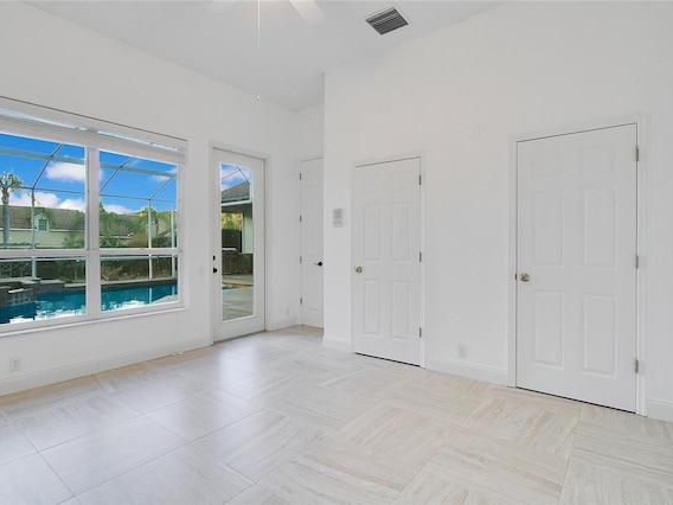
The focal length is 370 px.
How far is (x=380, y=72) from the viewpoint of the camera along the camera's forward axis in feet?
13.1

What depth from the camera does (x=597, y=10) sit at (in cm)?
283

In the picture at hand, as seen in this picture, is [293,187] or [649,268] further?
[293,187]

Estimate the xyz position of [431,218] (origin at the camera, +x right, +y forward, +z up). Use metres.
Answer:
(0.95, 3.66, 0.34)

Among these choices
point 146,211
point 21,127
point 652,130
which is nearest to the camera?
point 652,130

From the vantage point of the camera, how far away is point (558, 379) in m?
3.01

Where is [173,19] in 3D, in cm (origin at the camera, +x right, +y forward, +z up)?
(-150, 336, 214)

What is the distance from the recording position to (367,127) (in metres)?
4.11

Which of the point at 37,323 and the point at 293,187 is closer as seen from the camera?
the point at 37,323

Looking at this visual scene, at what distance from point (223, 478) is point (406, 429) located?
3.96ft

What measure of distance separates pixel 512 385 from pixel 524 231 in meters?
1.35

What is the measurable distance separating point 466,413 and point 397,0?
339 centimetres

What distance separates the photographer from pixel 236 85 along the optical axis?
4727 mm

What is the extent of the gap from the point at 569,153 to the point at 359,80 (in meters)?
2.32

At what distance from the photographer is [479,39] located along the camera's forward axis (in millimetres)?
3353

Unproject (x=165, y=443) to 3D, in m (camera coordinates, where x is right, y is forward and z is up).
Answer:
(-1.08, 2.30, -1.20)

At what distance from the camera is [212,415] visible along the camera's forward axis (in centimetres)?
269

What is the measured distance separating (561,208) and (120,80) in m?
4.34

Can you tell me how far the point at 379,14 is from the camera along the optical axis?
330 centimetres

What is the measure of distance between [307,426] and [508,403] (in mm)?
1603

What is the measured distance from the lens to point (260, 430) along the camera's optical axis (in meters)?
2.46

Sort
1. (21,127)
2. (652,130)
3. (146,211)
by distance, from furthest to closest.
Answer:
(146,211) > (21,127) > (652,130)

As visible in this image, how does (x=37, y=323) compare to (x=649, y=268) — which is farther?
(x=37, y=323)
